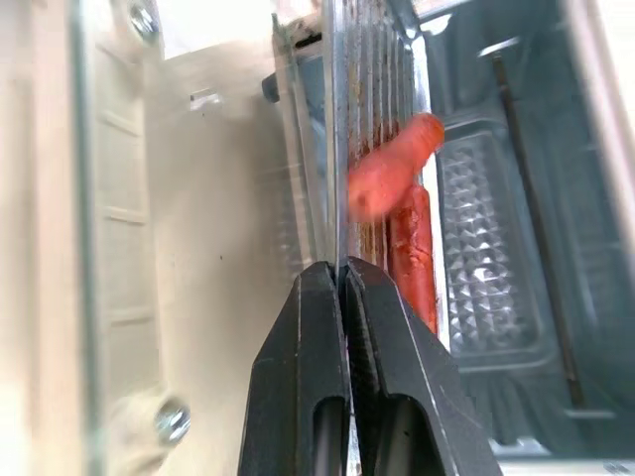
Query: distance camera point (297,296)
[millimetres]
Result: 76
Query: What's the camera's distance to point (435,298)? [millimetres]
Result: 150
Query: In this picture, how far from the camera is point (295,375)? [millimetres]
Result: 61
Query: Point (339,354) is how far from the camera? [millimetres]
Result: 63
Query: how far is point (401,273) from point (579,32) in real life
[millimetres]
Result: 136
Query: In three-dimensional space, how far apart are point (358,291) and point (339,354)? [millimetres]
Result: 16
